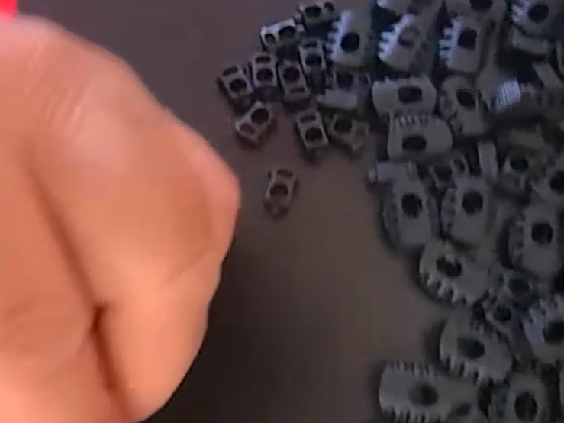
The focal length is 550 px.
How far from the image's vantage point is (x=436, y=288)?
0.560 feet

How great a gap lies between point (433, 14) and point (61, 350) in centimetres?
16.5

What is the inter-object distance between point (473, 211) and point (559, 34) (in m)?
0.07

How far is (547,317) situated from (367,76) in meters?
0.09

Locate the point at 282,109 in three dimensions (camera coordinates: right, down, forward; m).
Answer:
(0.000, -0.036, 0.191)

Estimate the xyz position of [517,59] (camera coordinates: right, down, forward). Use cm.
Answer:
(8.1, -5.2, 18.8)

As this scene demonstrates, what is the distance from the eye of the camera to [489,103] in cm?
18.2

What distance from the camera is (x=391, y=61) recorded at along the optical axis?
18.7 centimetres

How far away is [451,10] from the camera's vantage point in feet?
0.63

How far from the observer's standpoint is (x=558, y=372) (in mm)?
164

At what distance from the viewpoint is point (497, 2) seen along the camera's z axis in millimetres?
193

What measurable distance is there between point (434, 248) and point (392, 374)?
0.04 metres

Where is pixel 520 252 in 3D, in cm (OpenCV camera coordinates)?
(7.4, 1.3, 17.2)

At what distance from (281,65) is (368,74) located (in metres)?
0.03

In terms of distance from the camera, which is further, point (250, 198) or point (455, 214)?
point (250, 198)

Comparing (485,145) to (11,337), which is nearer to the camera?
(11,337)

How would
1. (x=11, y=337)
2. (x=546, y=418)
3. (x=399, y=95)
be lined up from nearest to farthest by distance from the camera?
(x=11, y=337) < (x=546, y=418) < (x=399, y=95)

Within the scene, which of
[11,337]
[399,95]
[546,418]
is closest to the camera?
[11,337]

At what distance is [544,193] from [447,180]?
1.19 inches

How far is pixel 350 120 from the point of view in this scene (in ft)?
0.61

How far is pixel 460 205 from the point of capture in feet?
0.58

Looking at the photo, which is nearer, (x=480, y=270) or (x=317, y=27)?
(x=480, y=270)

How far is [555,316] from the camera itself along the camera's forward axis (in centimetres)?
16.1
